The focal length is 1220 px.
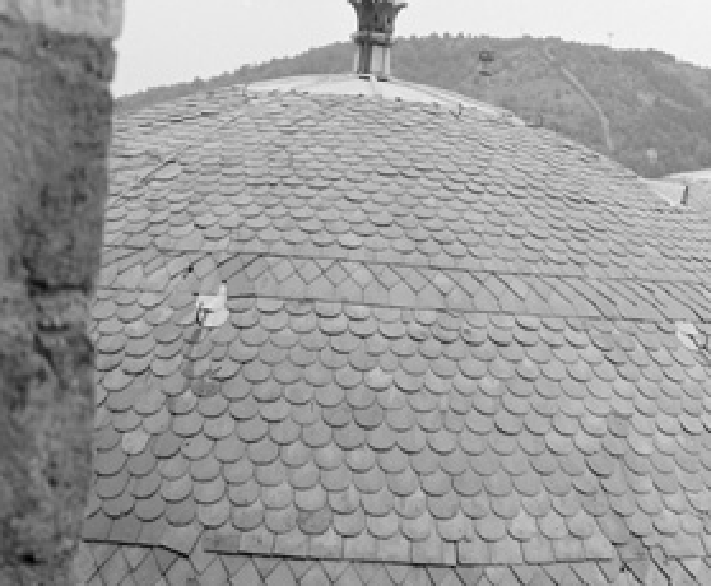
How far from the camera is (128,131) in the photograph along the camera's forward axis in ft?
28.3

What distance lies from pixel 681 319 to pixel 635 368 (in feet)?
2.34

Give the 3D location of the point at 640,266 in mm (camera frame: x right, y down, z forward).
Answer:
(1822, -173, 7649)

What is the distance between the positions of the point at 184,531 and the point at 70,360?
163 inches

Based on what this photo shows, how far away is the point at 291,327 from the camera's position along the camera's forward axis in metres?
6.61

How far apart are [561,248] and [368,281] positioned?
1368 millimetres

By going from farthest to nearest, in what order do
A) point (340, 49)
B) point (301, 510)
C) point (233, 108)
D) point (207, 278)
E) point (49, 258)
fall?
1. point (340, 49)
2. point (233, 108)
3. point (207, 278)
4. point (301, 510)
5. point (49, 258)

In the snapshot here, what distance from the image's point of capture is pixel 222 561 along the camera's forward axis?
5.78 m

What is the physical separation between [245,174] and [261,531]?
2.62m

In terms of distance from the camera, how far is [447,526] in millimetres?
5899

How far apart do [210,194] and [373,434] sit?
2107 mm

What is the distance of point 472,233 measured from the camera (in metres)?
7.30

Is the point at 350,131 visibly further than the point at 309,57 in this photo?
No

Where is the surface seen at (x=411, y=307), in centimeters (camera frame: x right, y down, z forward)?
(31, 8, 673)

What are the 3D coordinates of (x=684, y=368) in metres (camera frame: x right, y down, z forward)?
(1.95, 0.45, 7.07)

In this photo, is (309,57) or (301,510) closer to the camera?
(301,510)

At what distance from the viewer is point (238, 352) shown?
21.4 ft

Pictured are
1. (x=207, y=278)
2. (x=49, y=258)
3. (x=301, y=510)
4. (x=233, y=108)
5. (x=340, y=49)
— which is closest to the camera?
(x=49, y=258)

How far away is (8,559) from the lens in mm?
1847

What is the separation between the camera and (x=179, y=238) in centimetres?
726

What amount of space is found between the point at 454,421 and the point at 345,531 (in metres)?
0.87

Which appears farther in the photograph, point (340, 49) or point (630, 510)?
point (340, 49)

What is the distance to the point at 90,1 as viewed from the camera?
190cm
